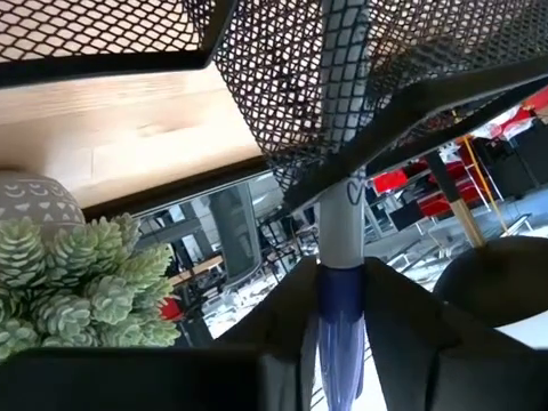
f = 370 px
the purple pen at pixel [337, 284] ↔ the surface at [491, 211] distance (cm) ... 511.4
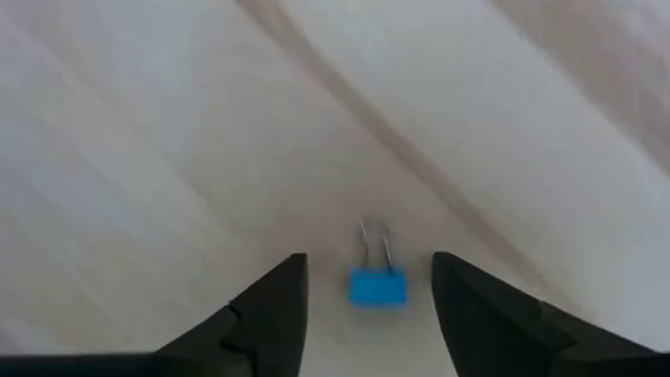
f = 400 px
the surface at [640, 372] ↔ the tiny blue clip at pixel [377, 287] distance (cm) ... 7.2
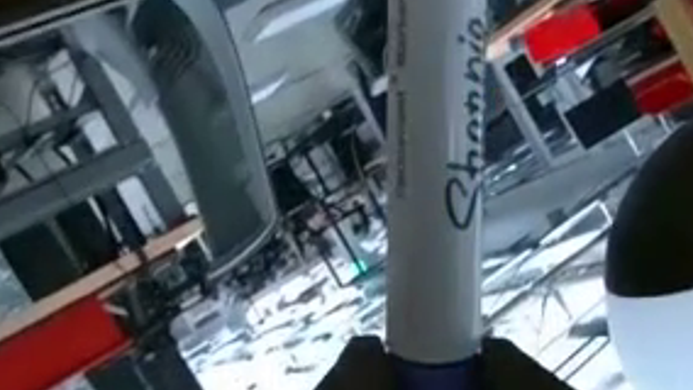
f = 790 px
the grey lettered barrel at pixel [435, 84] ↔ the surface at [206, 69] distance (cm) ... 138.0
